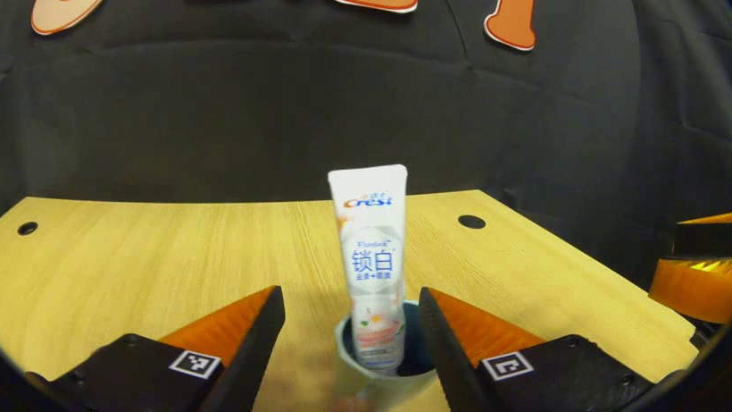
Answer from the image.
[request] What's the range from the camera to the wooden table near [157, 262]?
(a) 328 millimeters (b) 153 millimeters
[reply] a
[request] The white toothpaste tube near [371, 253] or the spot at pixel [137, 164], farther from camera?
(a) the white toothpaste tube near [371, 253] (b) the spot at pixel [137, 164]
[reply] b
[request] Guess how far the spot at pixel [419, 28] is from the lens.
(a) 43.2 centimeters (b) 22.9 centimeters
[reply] a
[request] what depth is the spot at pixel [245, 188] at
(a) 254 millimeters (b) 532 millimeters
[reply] b
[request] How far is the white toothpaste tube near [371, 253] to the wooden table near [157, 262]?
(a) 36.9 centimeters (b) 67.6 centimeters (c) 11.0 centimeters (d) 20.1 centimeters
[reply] a
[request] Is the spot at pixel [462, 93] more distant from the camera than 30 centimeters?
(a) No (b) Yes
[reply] b
